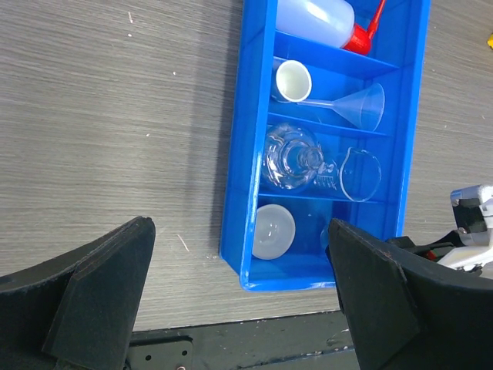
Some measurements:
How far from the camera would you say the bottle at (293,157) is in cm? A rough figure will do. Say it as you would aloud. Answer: thirty-two centimetres
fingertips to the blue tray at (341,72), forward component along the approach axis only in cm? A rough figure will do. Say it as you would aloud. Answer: twenty-eight centimetres
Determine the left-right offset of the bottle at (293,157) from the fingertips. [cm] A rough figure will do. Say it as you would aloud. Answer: five centimetres to the right
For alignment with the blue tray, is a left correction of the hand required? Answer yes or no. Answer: no
